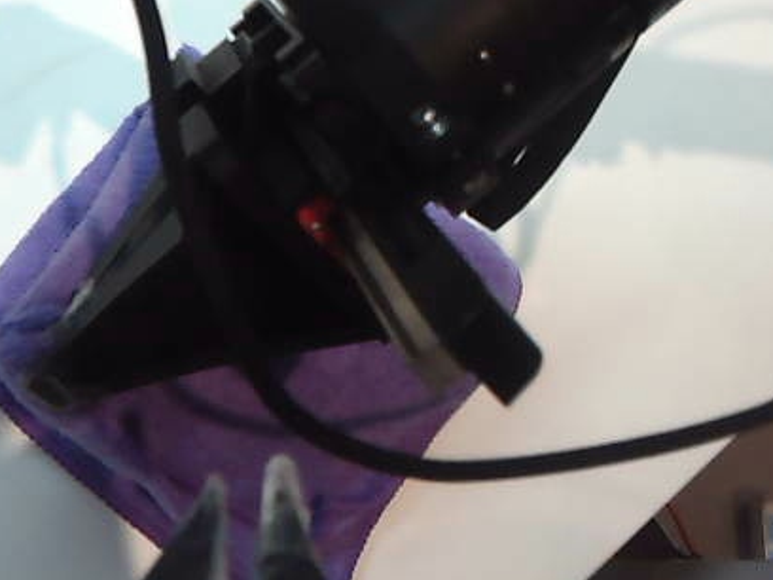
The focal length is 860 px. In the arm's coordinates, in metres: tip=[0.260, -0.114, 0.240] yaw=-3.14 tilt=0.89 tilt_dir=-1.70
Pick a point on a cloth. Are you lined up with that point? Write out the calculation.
Cloth: at (144, 446)
Spot straight below the gripper: (189, 518)
Error right in the picture ≈ -0.016 m
Error up in the picture ≈ 0.021 m
Picture right, in the arm's axes = (cos(yaw), sin(yaw)) = (cos(-3.14), sin(-3.14)) = (-1.000, -0.002)
Picture up, in the arm's axes = (-sin(yaw), cos(yaw)) = (0.002, -1.000)
Move = error right * picture right + error up * picture up = -0.016 * (-1.000, -0.002) + 0.021 * (0.002, -1.000) = (0.016, -0.021) m
Target = tip + move = (0.260, -0.114) + (0.016, -0.021) = (0.276, -0.135) m
Length of the move = sqrt(0.016^2 + (-0.021)^2) = 0.026 m
Lined up (within 0.02 m)? 0.026 >= 0.02, so no
